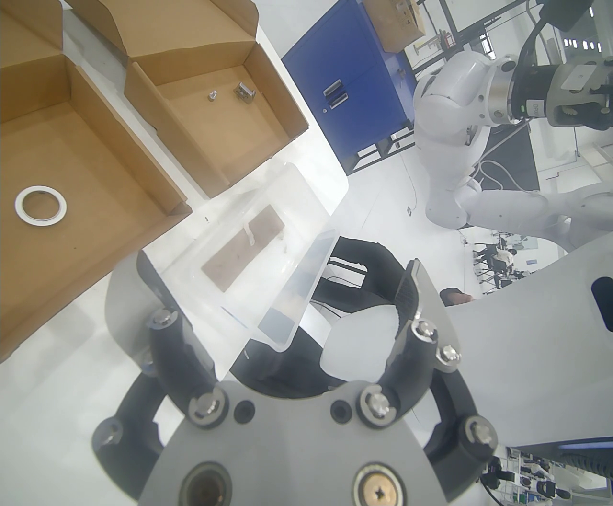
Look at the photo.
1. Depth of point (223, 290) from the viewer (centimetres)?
40.8 cm
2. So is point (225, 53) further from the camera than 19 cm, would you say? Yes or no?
yes
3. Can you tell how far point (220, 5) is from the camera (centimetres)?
45.5 cm
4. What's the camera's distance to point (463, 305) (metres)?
0.398 m
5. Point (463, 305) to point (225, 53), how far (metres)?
0.669 m
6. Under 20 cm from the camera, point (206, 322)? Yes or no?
no
